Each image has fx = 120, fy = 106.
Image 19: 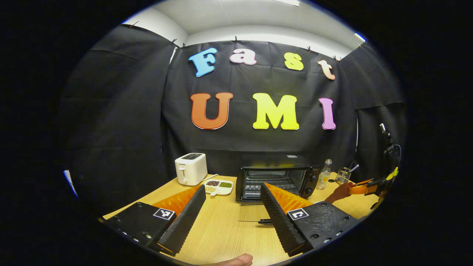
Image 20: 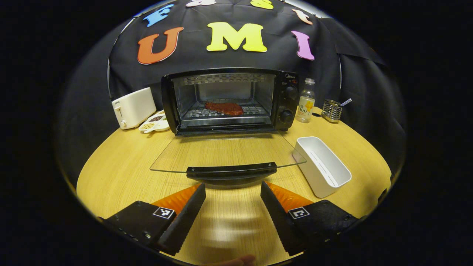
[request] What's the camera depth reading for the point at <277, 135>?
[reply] Around 32.1 cm.
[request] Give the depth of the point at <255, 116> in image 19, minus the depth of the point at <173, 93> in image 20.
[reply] 53.8 cm.
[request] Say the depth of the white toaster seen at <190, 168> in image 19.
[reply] Around 52.0 cm.
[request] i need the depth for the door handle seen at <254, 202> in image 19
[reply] Around 40.4 cm.
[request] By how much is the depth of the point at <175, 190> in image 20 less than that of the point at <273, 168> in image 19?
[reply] 21.6 cm.
